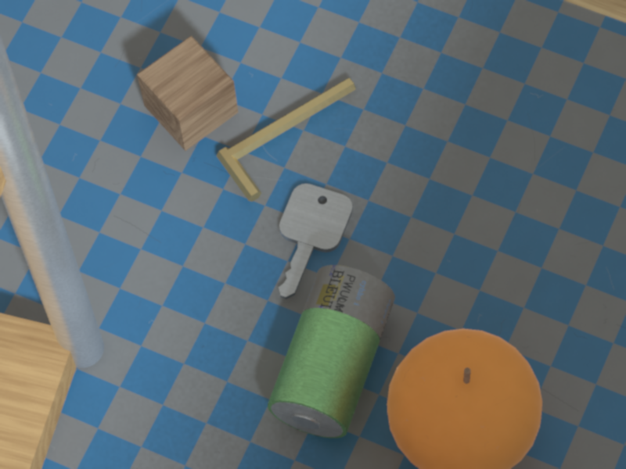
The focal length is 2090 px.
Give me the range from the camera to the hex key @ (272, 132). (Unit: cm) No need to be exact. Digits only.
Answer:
89
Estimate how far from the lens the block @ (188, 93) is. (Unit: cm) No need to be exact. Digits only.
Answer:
87
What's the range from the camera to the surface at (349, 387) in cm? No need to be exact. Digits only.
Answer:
81
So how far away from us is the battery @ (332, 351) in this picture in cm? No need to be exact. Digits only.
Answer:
81
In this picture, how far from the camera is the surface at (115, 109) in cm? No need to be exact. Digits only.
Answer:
90
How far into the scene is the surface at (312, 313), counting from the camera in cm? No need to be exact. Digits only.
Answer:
82
